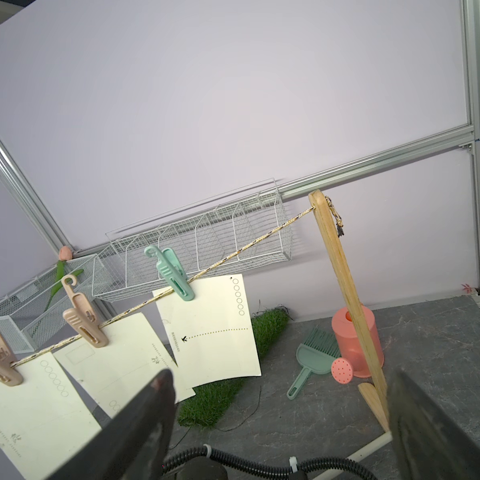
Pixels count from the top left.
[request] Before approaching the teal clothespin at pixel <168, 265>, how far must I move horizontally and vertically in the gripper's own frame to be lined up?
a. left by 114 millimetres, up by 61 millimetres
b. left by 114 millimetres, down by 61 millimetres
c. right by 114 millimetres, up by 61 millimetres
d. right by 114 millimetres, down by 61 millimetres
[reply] b
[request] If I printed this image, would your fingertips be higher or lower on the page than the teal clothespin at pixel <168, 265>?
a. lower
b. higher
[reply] a
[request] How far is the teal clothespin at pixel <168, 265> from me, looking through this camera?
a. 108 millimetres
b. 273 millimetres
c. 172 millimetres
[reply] b
